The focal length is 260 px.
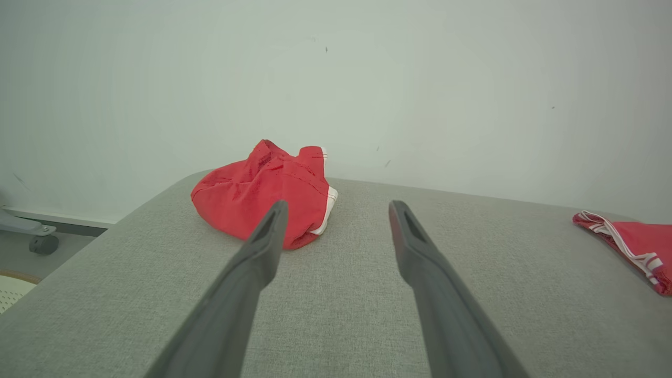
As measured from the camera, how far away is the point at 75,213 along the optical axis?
704 mm

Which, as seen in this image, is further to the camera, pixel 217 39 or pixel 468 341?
pixel 217 39

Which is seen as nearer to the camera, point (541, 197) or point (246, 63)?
point (246, 63)

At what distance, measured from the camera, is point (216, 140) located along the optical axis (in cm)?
61.5

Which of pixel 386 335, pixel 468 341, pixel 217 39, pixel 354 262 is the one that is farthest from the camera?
pixel 217 39

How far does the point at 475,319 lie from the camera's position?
0.198 ft

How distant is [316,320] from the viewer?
23.1 cm

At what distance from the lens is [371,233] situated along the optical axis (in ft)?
1.126

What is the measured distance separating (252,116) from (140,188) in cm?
38.2

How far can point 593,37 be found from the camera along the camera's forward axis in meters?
0.517

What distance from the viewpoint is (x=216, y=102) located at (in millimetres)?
576

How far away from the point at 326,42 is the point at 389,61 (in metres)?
0.140

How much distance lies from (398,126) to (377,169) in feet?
0.376

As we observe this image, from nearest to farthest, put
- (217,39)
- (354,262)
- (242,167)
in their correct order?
(354,262) < (242,167) < (217,39)

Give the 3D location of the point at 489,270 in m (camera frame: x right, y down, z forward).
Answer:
(0.186, 0.086, 0.308)

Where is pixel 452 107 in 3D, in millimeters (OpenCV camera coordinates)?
(264, -216, 582)

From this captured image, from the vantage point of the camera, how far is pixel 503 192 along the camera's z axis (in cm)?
67.0

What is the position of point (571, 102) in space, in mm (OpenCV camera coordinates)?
(549, -232, 573)

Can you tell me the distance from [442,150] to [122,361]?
2.165 ft

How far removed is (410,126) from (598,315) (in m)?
0.467

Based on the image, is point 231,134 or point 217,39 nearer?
point 217,39

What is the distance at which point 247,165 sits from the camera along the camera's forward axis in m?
0.353

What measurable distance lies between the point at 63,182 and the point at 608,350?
113.2 cm
